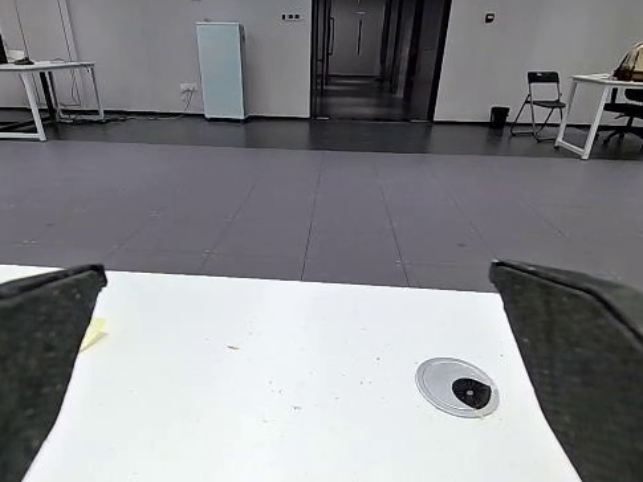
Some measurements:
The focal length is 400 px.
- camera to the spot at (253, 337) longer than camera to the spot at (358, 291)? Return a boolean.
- false
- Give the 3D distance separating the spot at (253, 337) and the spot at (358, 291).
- 0.139 m
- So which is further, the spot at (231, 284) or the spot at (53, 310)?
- the spot at (231, 284)
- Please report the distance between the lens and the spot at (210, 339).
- 0.379 m
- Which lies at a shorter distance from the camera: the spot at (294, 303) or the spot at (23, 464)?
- the spot at (23, 464)
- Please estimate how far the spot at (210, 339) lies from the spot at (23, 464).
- 0.320 m
